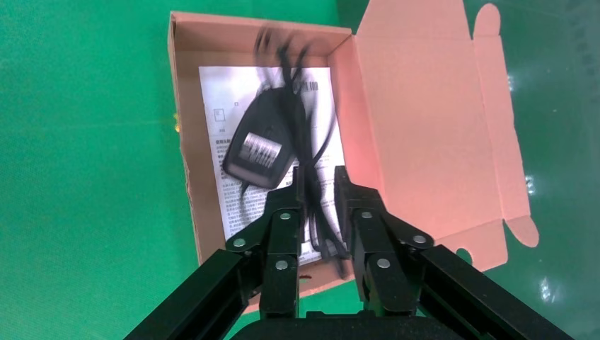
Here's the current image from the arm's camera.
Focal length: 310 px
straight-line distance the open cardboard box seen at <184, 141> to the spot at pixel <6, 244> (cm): 14.1
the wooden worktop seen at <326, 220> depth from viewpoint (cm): Can't see any wooden worktop
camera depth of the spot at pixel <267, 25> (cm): 26.5
